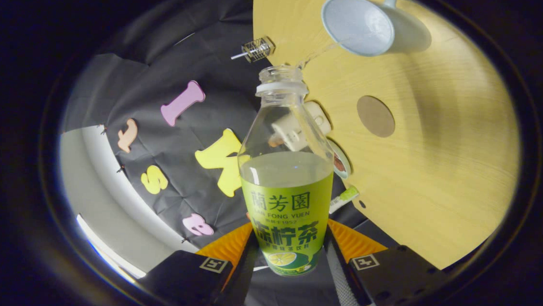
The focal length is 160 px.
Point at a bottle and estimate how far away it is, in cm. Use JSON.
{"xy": [285, 155], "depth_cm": 8.0}
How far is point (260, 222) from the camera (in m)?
0.09
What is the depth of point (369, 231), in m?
0.82
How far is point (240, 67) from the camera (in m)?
0.63
